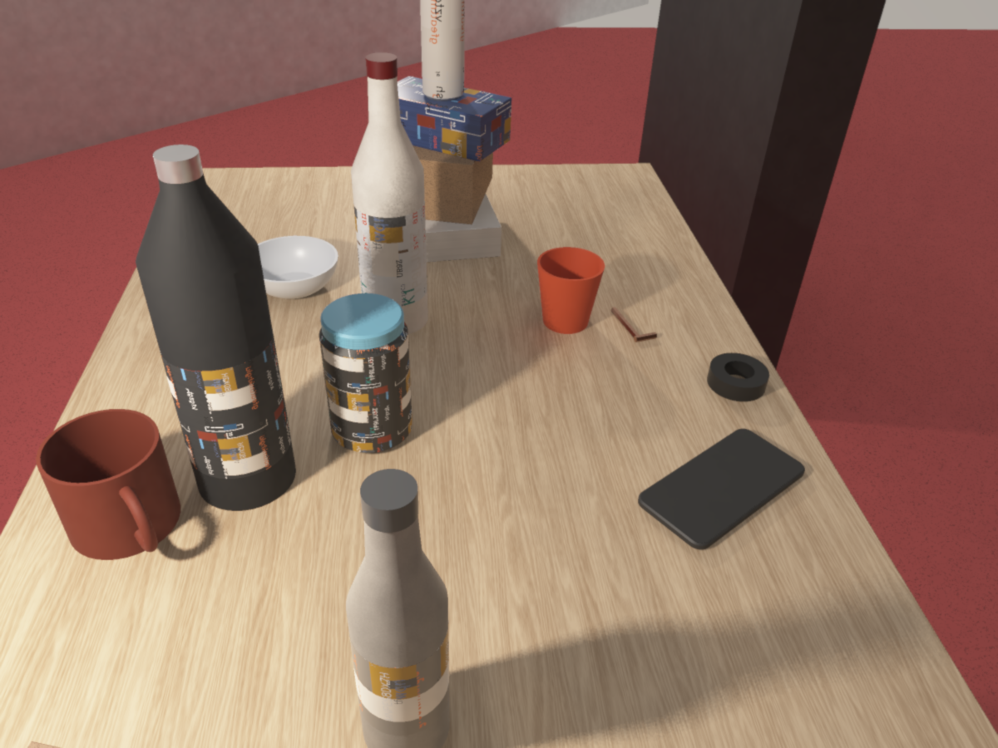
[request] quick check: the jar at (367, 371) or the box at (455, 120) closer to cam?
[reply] the jar
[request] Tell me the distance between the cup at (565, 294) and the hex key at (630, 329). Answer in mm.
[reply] 97 mm
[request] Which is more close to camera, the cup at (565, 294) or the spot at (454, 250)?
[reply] the cup at (565, 294)
